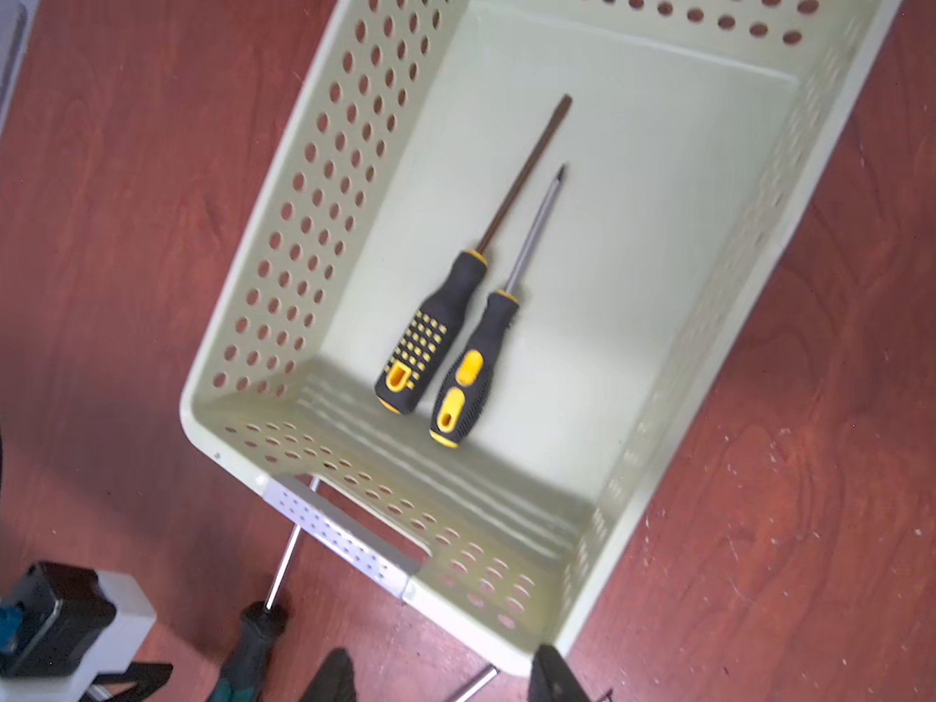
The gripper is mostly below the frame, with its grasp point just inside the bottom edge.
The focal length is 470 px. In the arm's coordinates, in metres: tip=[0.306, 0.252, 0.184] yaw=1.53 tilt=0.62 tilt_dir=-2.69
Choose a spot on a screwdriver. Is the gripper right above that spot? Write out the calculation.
Screwdriver: pixel (438, 320)
Going straight down, the gripper lands at: (539, 527)
Error right in the image: about -0.050 m
Error up in the image: about 0.106 m
Image right, in the arm's axes = (cos(yaw), sin(yaw)) = (cos(1.53), sin(1.53)) = (0.041, 0.999)
Image up, in the arm's axes = (-sin(yaw), cos(yaw)) = (-0.999, 0.041)
Move = error right * image right + error up * image up = -0.050 * (0.041, 0.999) + 0.106 * (-0.999, 0.041) = (-0.108, -0.046) m
New position = tip + move = (0.306, 0.252) + (-0.108, -0.046) = (0.198, 0.206) m
Distance to move = sqrt((-0.108)^2 + (-0.046)^2) = 0.117 m
Lined up (within 0.02 m)? 0.117 >= 0.02, so no
